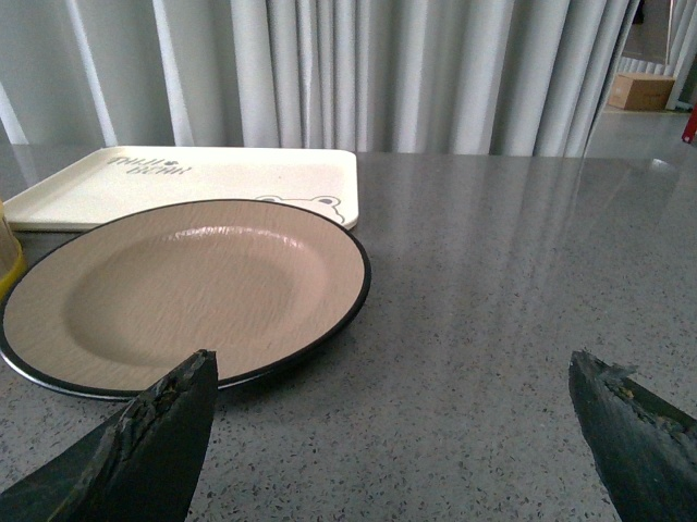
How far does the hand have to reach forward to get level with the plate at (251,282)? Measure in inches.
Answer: 8.0in
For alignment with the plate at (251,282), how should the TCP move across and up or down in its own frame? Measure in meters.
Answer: 0.083m to the left and 0.105m down
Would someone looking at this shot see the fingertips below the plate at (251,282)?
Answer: yes
